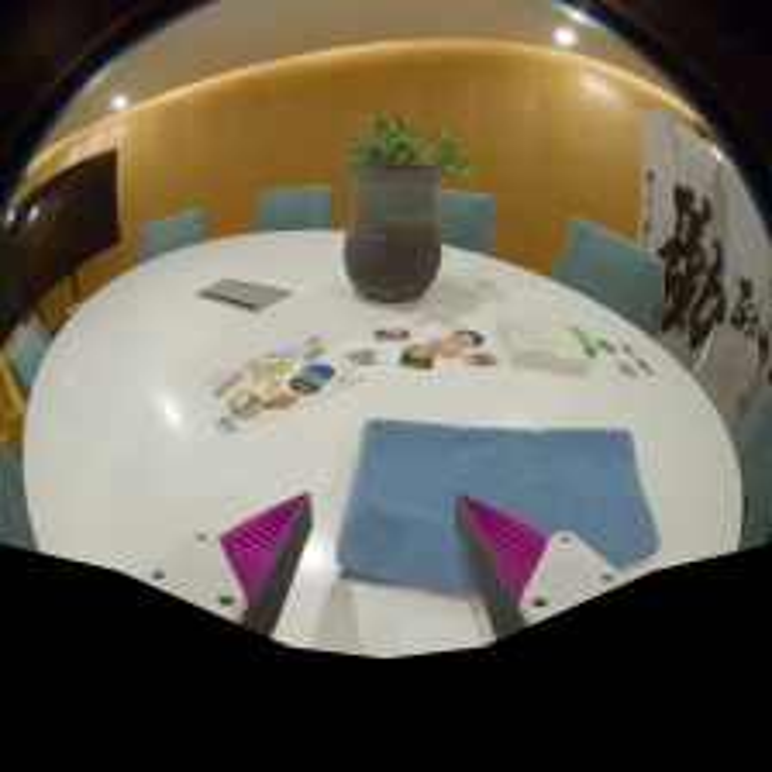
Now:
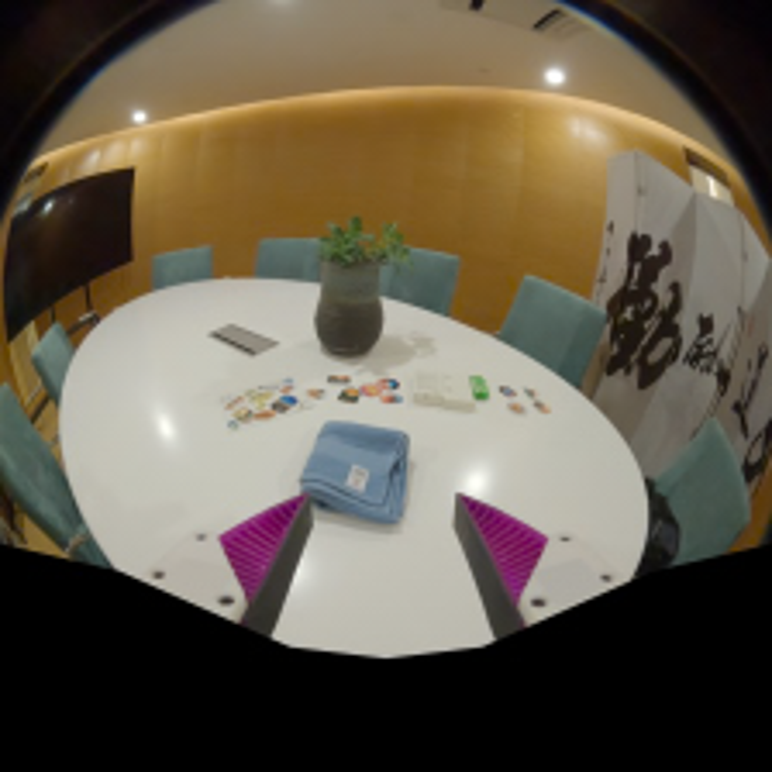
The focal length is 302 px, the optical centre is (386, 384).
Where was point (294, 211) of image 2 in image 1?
[293, 169]
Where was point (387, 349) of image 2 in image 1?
[446, 293]
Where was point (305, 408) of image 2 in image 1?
[349, 381]
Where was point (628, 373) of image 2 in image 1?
[681, 331]
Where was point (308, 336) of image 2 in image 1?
[333, 279]
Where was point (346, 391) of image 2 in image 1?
[409, 350]
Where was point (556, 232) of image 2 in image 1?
[582, 181]
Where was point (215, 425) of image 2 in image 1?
[199, 426]
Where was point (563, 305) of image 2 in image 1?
[619, 251]
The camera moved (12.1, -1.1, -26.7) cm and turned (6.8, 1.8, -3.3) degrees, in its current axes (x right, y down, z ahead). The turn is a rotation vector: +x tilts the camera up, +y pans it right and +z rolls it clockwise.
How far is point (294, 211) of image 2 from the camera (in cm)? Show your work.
In image 1: (293, 169)
Lens distortion: too large to triangulate
Depth: about 281.9 cm
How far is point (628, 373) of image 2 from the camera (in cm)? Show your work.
In image 1: (681, 331)
Lens distortion: too large to triangulate
Depth: about 117.5 cm
